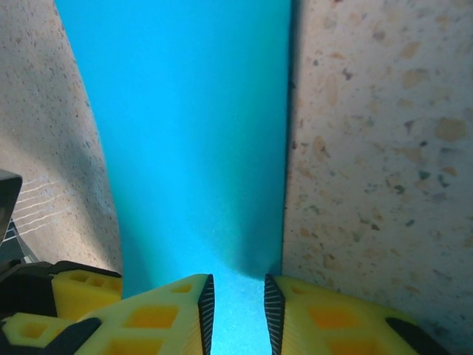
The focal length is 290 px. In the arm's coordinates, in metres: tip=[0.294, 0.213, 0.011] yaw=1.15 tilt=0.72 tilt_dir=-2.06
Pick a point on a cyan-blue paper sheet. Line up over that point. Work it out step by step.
Cyan-blue paper sheet: pixel (185, 77)
Going straight down, the gripper lands at: (251, 280)
Offset right in the picture ≈ -0.025 m
Offset up in the picture ≈ 0.063 m
Picture right, in the arm's axes = (cos(yaw), sin(yaw)) = (cos(1.15), sin(1.15)) = (0.408, 0.913)
Picture up, in the arm's axes = (-sin(yaw), cos(yaw)) = (-0.913, 0.408)
Move = offset right × picture right + offset up × picture up = -0.025 × (0.408, 0.913) + 0.063 × (-0.913, 0.408) = (-0.068, 0.003) m
Target = tip + move = (0.294, 0.213) + (-0.068, 0.003) = (0.226, 0.216) m
Length of the move = √((-0.068)² + 0.003²) = 0.068 m
Already lined up (within 0.02 m)? 0.068 ≥ 0.02, so no
